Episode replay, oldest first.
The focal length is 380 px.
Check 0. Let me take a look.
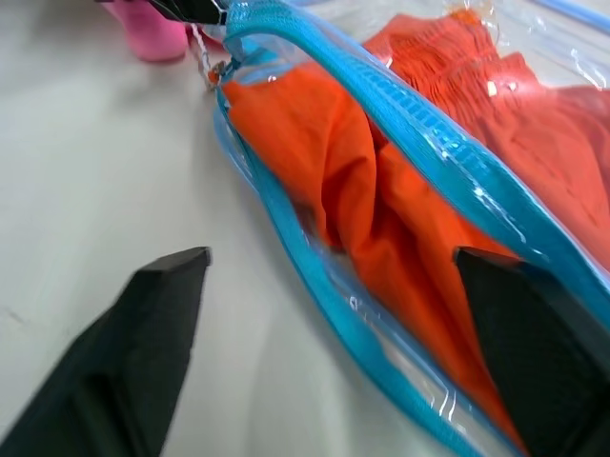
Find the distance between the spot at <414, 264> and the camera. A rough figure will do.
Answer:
133mm, roughly.
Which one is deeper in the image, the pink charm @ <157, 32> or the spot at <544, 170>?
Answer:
I think the pink charm @ <157, 32>.
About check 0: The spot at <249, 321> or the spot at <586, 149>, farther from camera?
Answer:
It would be the spot at <586, 149>.
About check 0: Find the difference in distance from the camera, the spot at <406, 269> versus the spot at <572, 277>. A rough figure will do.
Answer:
Looks like 56mm.
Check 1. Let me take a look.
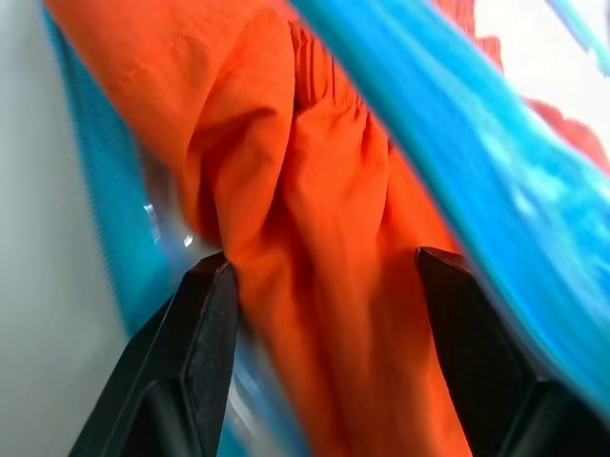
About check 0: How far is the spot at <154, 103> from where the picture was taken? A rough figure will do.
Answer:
206mm, roughly.
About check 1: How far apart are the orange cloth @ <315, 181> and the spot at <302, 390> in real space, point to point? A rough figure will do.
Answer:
Straight line: 49mm.
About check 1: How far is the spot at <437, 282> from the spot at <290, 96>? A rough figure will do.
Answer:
Roughly 55mm.
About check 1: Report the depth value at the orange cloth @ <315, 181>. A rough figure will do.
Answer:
It's 89mm away.
